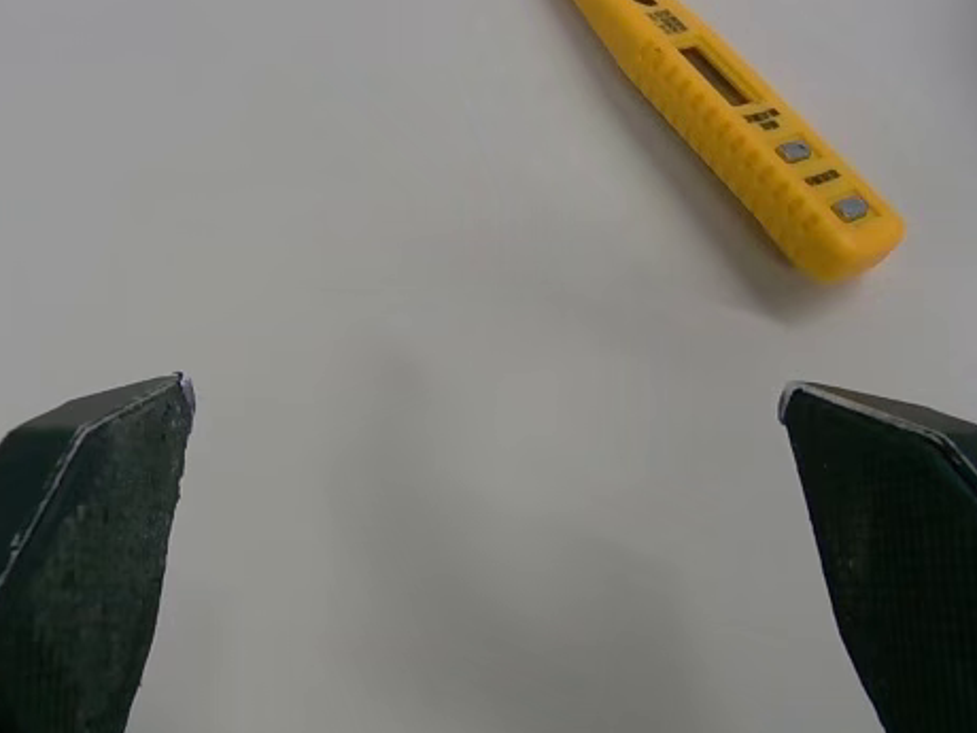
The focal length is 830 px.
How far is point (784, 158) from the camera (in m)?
0.15
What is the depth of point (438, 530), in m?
0.13
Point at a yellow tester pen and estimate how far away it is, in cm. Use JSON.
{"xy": [827, 219], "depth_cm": 14.1}
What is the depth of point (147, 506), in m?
0.08
